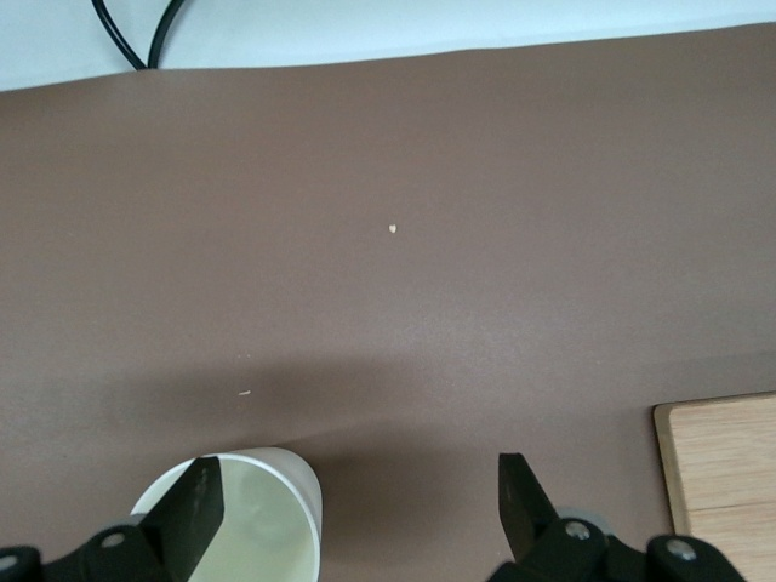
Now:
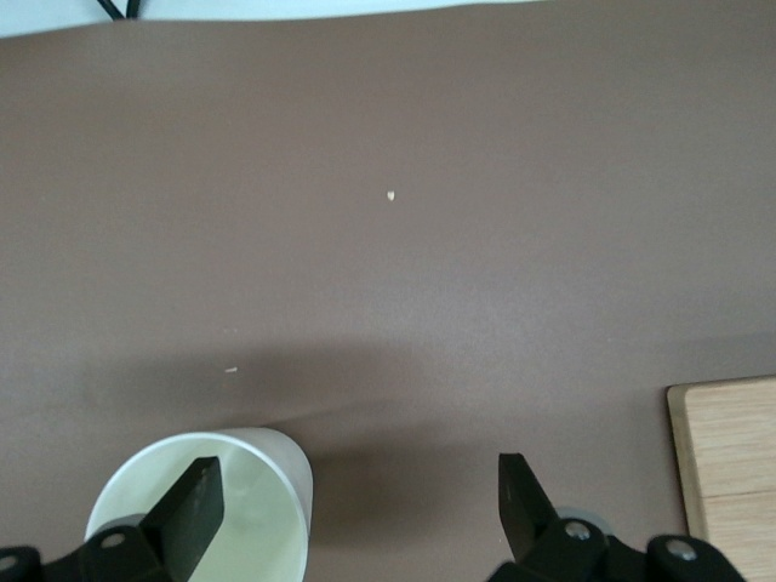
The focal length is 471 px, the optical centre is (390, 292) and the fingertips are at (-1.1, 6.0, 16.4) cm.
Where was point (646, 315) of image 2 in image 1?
[633, 339]
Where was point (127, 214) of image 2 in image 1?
[146, 248]
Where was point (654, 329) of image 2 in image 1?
[640, 351]
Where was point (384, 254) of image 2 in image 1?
[387, 282]
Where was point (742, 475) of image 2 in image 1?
[725, 489]
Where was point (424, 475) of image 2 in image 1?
[427, 492]
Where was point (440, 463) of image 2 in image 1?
[442, 481]
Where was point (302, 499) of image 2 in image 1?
[312, 513]
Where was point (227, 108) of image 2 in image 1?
[239, 149]
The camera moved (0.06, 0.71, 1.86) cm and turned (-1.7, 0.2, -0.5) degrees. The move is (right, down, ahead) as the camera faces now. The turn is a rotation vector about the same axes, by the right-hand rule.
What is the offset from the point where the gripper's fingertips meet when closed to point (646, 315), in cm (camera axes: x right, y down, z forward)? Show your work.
Match in image 1: (633, 339)
Lens distortion: small
Without the rotation = (633, 339) rotated by (1.7, -0.2, 0.5) degrees = (630, 327)
Disparity in x = 630 - 646 = -16 px
Pixels from centre = 630 - 390 = 240 px
Depth = (focal length · move right - pixels from centre · move ahead) / disparity = (471 · 0.06 - 240 · 1.86) / (-16) = (28.26 - 446.4) / (-16) = -418.14 / (-16) = 26.1 cm
Right of the camera = (x - centre x) · depth / focal length = (646 - 390) · 26.1 / 471 = 14.2 cm
Down from the camera = (y - centre y) · depth / focal length = (315 - 292) · 26.1 / 471 = 1.3 cm
From the fingertips = (right, down, depth) - fingertips = (14.2, 1.3, 26.1) - (-1.1, 6.0, 16.4) = (15.3, -4.7, 9.7) cm
Between the fingers? no
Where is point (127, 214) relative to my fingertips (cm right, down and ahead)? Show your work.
Match in image 1: (146, 248)
Lens distortion: small
Without the rotation = (146, 248) rotated by (1.7, -0.2, 0.5) degrees = (144, 232)
Disparity in y = 232 - 214 = 18 px
Pixels from centre = 232 - 292 = -60 px
Depth = (focal length · move down - pixels from centre · move ahead) / disparity = (471 · 0.71 - (-60) · 1.86) / 18 = (334.41 - (-111.6)) / 18 = 446.01 / 18 = 24.8 cm
Right of the camera ≈ -14.0 cm
Down from the camera ≈ -4.2 cm
From the fingertips = (right, down, depth) - fingertips = (-14.0, -4.2, 24.8) - (-1.1, 6.0, 16.4) = (-12.9, -10.2, 8.4) cm
Between the fingers? no
